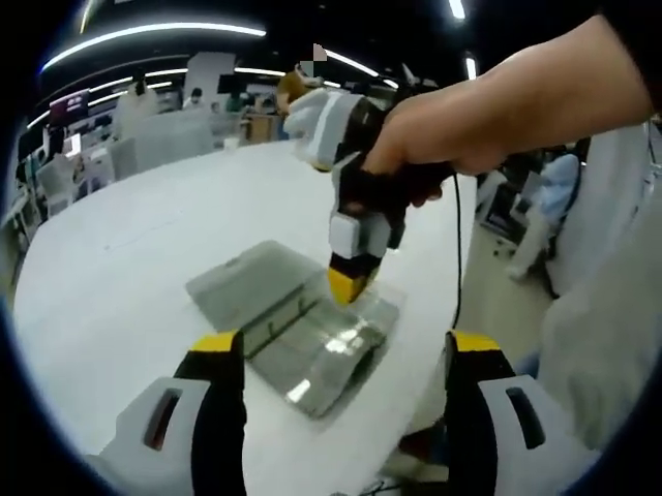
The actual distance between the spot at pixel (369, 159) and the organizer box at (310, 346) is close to 21.5 centimeters.
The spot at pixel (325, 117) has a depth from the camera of 14.8 centimeters.
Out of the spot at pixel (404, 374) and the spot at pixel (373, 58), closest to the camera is the spot at pixel (404, 374).
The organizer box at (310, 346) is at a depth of 24.1 centimeters.
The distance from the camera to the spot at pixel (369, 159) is 14.2 centimeters.
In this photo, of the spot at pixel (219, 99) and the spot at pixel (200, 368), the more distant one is the spot at pixel (219, 99).
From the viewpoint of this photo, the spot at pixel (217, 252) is 34.7 centimeters away.
